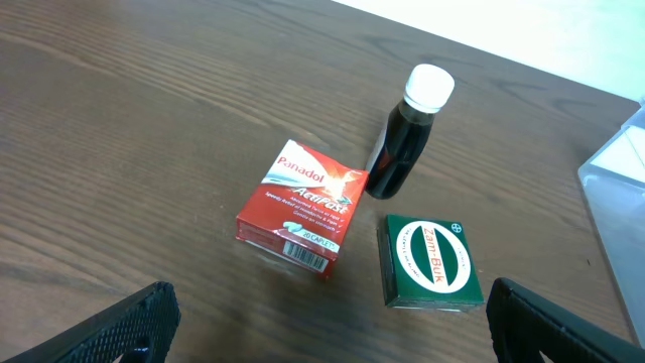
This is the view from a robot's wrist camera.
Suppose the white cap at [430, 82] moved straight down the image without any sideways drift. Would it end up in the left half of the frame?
No.
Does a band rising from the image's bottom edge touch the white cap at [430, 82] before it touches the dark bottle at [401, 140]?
No.
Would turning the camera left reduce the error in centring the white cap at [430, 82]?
No.
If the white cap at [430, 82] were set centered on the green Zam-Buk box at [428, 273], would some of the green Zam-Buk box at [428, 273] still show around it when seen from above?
Yes.
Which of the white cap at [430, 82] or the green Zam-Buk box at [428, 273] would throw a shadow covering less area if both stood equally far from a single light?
The white cap.
